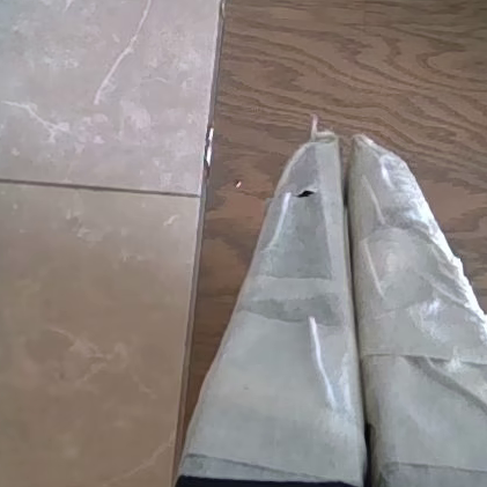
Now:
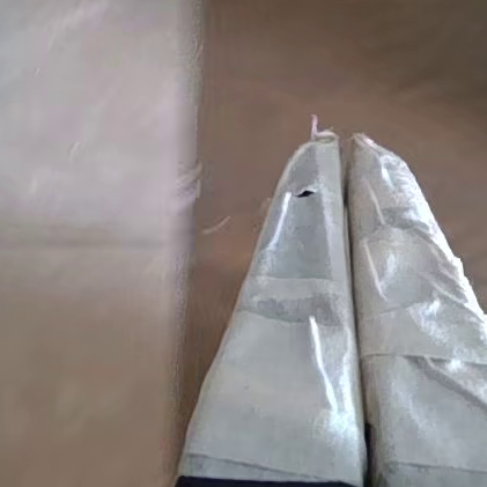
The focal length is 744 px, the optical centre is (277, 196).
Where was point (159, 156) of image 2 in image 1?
[183, 109]
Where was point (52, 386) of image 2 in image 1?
[65, 338]
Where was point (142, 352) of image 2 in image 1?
[158, 308]
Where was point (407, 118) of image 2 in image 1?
[441, 83]
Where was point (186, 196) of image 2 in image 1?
[211, 150]
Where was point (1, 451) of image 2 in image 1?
[11, 400]
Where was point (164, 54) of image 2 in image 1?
[193, 5]
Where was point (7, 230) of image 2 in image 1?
[25, 177]
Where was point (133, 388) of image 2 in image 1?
[147, 343]
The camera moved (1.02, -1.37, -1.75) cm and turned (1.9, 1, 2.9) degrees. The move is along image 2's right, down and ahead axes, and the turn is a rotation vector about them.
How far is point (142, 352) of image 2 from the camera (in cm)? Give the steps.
In image 1: (158, 308)
Lens distortion: small
Corrected for the turn = (158, 308) rotated by (-1.9, -1, -2.9) degrees = (150, 340)
Parallax in y = 340 - 352 = -12 px
Pixels from centre = 340 - 196 = 144 px
Depth = (focal length × move down - pixels from centre × move ahead) / parallax = (744 × (-1.37) - 144 × (-1.75)) / (-12) = (-1019.28 - (-252)) / (-12) = -767.28 / (-12) = 63.9 cm
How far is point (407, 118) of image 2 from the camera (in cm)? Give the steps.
In image 1: (441, 83)
Lens distortion: small
Corrected for the turn = (441, 83) rotated by (-1.9, -1, -2.9) degrees = (421, 101)
Parallax in y = 101 - 118 = -17 px
Pixels from centre = 101 - 196 = -95 px
Depth = (focal length × move down - pixels from centre × move ahead) / parallax = (744 × (-1.37) - (-95) × (-1.75)) / (-17) = (-1019.28 - 166.25) / (-17) = -1185.53 / (-17) = 69.7 cm
